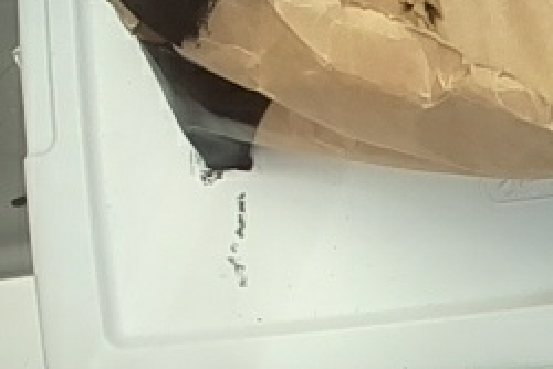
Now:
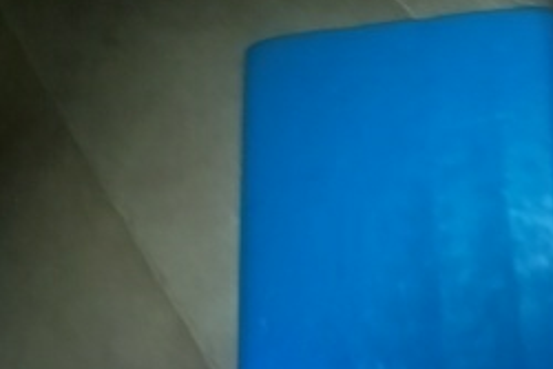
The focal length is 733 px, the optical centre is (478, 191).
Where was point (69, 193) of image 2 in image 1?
out of view
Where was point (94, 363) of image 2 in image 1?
out of view
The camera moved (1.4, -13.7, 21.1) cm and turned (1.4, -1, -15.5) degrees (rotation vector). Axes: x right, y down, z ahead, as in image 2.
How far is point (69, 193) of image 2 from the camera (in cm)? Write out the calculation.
In image 1: out of view, so can't triangulate
Depth by eye ≈ 7.9 cm
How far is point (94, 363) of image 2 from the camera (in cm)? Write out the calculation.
In image 1: out of view, so can't triangulate
Depth by eye ≈ 7.7 cm
